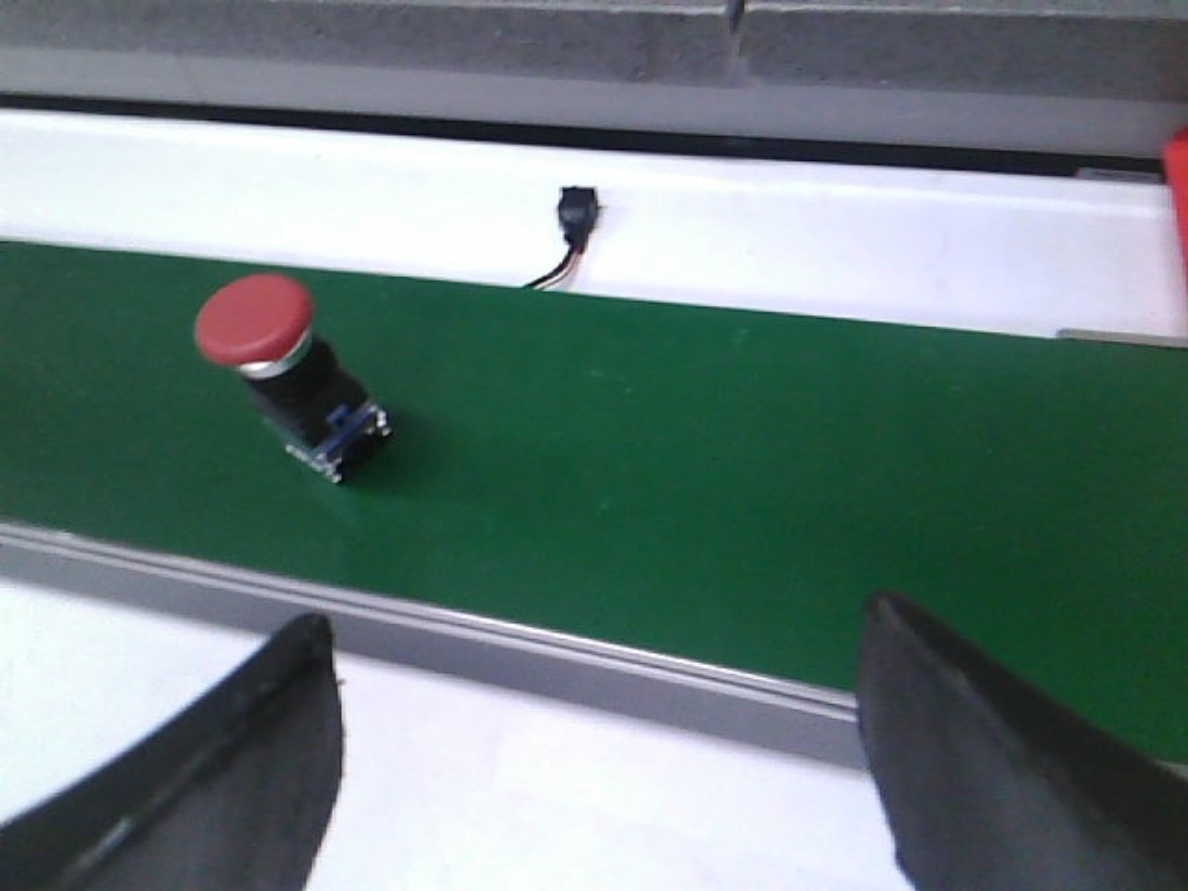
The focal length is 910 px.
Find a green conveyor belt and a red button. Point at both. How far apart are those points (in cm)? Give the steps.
Green conveyor belt: pixel (682, 481), depth ≈ 32.0 cm
Red button: pixel (257, 316), depth ≈ 28.3 cm
Difference in the image plane ≈ 14.5 cm
Depth difference = 32.0 − 28.3 = 3.7 cm
Straight-line distance = √(difference in the image plane² + depth difference²) = √(14.5² + 3.7²) = 15.0 cm
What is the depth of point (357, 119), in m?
0.58
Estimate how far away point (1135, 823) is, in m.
0.07
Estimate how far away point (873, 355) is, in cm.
33.9
